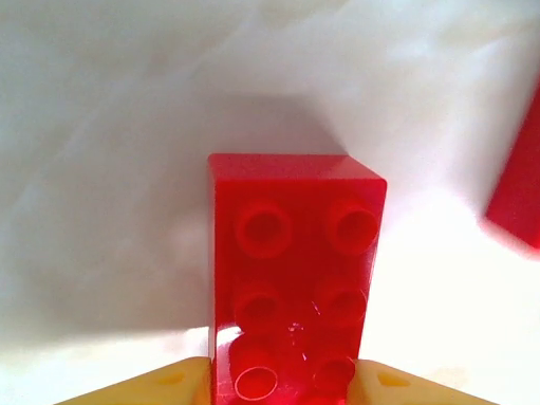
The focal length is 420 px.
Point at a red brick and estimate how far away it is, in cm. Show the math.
Location: (297, 277)
Edge pixels: (213, 305), (366, 305)
Size in the image = 366 - 213 = 153 px
True size ≈ 3.0 cm
Distance = focal length * true size / size in the image = 420 * 3.0 / 153 = 8.2 cm
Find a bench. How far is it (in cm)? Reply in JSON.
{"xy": [74, 182], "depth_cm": 8.5}
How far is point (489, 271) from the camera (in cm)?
11.3
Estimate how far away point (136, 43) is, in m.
0.076
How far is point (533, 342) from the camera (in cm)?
12.8
